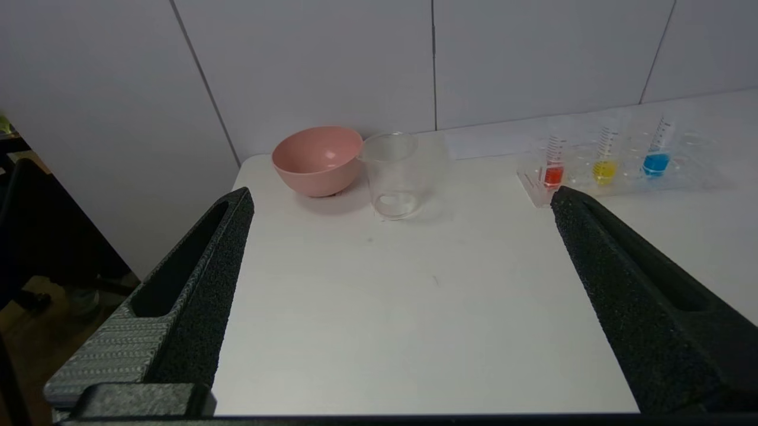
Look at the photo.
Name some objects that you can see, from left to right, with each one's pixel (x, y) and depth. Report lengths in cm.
1. pink bowl: [321, 161], 66.6 cm
2. clear glass beaker: [396, 177], 58.6 cm
3. test tube: [552, 172], 53.4 cm
4. test tube: [605, 167], 52.8 cm
5. test tube: [671, 123], 48.7 cm
6. clear test tube rack: [691, 165], 55.2 cm

